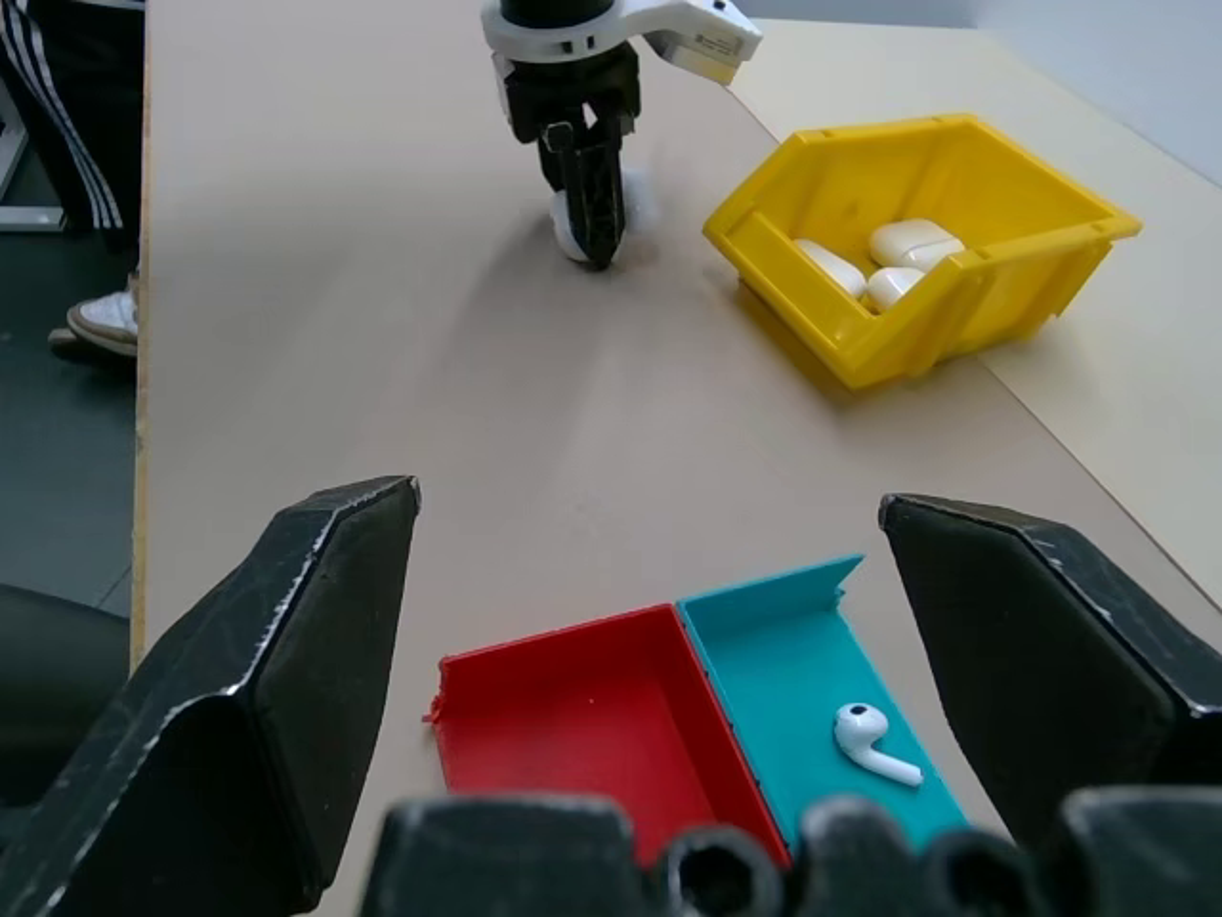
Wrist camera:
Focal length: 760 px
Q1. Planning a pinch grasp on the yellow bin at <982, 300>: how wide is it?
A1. About 0.153 metres.

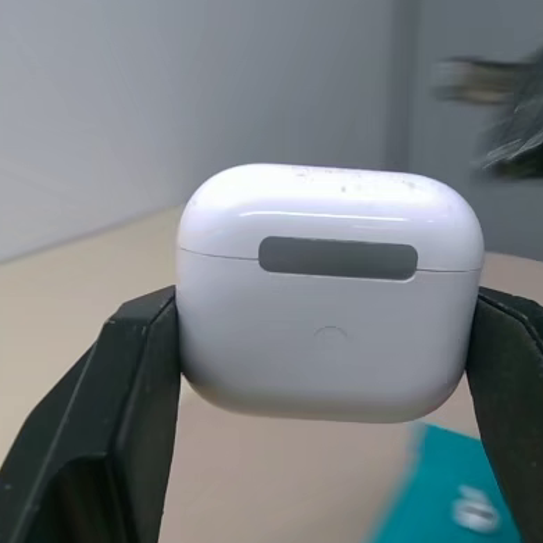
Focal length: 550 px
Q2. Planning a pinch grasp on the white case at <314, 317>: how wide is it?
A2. About 0.047 metres.

